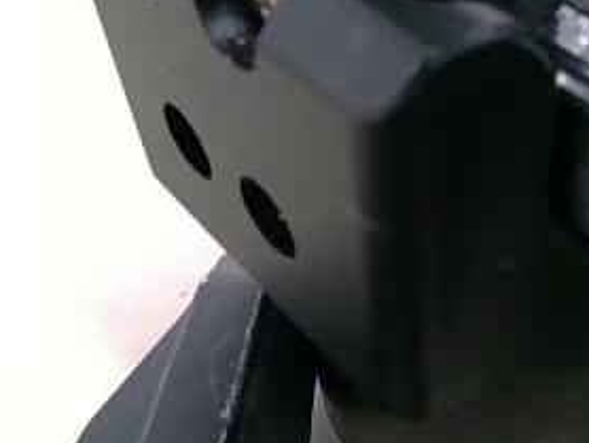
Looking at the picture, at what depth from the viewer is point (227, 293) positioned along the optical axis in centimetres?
7.3

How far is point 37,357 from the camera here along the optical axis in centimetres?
11.0

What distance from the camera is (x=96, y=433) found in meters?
0.066

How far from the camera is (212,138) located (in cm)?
5.8

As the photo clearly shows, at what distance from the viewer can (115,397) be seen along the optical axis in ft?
0.227

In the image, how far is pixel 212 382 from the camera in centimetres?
6.6

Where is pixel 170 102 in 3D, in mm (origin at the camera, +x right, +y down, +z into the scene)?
(-9, -8, 61)

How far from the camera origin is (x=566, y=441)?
0.072 m

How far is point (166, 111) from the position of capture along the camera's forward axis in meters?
0.063

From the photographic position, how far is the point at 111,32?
0.066 metres

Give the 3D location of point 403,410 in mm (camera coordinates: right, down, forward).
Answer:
(7, 13, 56)

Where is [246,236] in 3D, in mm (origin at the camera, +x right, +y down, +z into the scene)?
(-3, 1, 61)
